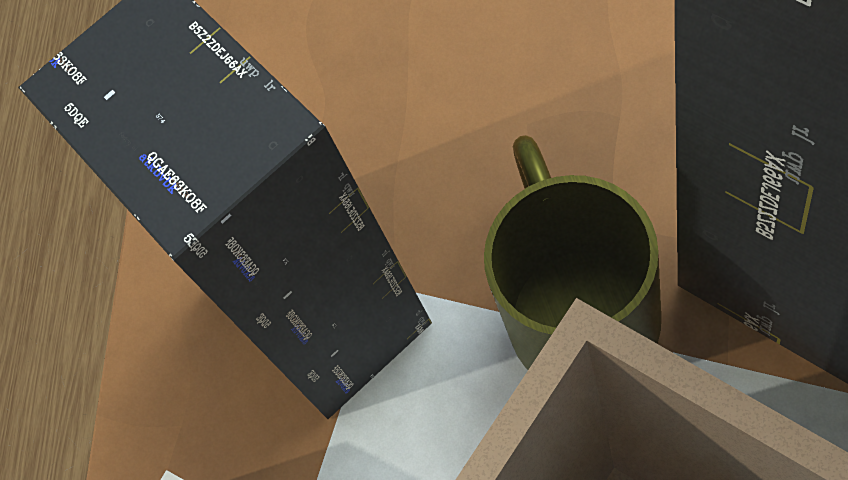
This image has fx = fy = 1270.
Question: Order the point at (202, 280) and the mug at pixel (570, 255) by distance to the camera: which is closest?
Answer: the point at (202, 280)

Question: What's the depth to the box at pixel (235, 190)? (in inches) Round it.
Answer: roughly 16 inches

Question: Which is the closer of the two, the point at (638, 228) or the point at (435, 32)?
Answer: the point at (638, 228)

